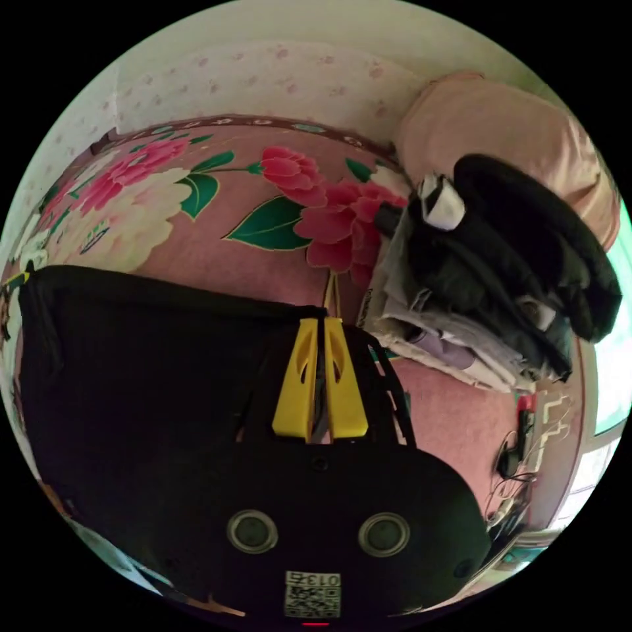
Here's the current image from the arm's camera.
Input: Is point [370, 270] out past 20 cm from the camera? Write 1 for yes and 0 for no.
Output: 1
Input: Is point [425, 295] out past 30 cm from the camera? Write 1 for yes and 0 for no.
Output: 0
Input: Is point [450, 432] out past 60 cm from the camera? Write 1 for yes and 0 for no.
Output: 0
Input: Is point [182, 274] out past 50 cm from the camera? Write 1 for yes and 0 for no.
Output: 0
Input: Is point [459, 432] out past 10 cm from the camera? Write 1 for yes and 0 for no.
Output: 1
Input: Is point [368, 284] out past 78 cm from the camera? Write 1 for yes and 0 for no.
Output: 0
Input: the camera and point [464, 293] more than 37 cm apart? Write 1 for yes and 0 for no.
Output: 0
